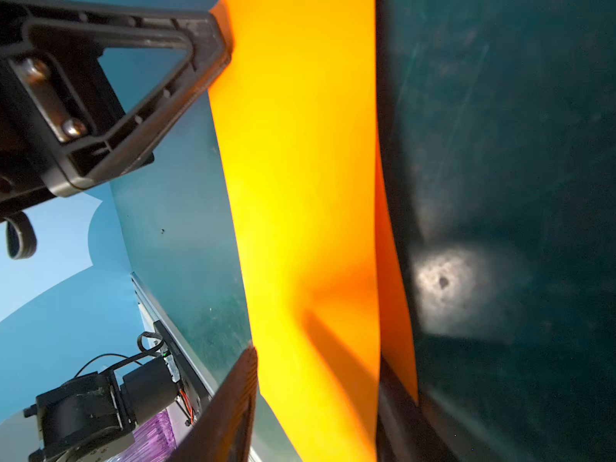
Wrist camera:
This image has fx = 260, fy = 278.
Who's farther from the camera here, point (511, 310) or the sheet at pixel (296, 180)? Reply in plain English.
Of point (511, 310) and the sheet at pixel (296, 180), the more distant from the viewpoint is the sheet at pixel (296, 180).
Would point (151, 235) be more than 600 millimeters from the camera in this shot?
No.
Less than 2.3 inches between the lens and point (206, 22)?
No.
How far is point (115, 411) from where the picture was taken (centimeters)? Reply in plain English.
Point (115, 411) appears at a camera distance of 31.4 centimeters.
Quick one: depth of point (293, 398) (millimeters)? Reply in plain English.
Point (293, 398) appears at a camera distance of 146 millimeters.
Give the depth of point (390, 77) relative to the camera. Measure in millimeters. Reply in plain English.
Point (390, 77) sits 65 millimeters from the camera.
